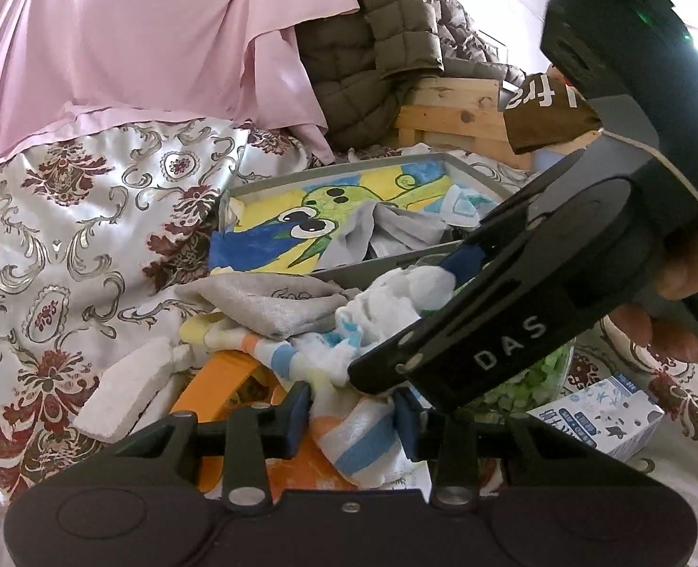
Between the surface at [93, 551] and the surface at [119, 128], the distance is 65.6cm.
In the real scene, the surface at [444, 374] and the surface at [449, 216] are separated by 27.2cm, point to point.
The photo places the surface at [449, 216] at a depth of 33.8cm.
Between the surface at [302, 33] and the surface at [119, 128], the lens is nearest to the surface at [119, 128].
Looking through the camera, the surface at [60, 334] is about 24.6cm away.
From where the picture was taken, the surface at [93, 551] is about 3.2cm away.
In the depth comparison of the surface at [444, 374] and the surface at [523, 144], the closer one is the surface at [444, 374].
